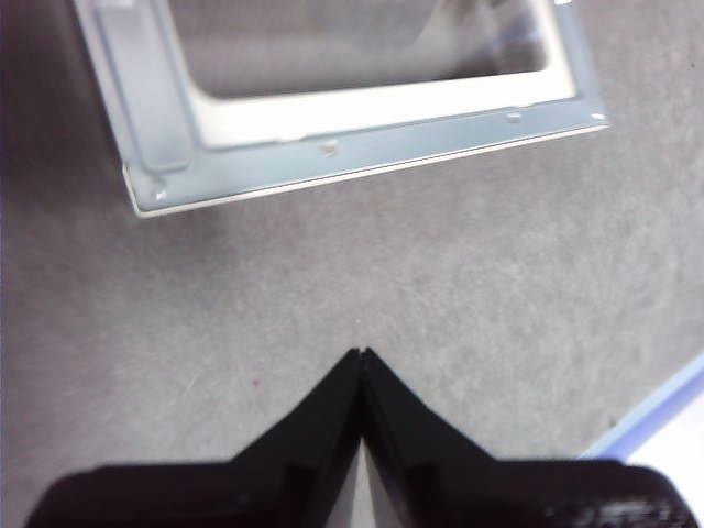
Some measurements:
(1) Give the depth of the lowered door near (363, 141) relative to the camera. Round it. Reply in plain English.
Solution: It's roughly 24 cm from the lens.
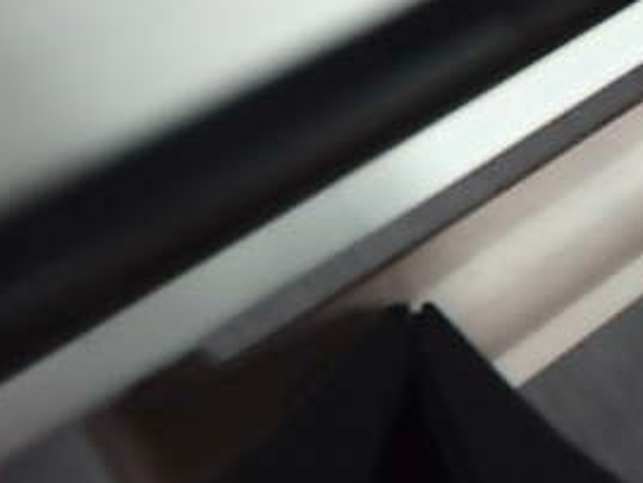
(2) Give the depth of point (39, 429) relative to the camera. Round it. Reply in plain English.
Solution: It's roughly 11 cm from the lens.
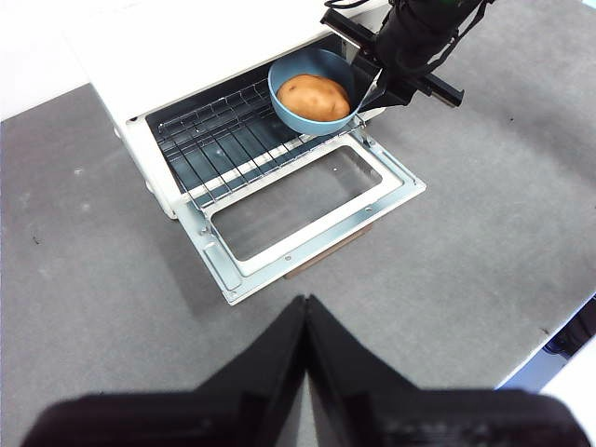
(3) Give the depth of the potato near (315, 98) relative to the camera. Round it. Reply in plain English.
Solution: It's roughly 50 cm from the lens.
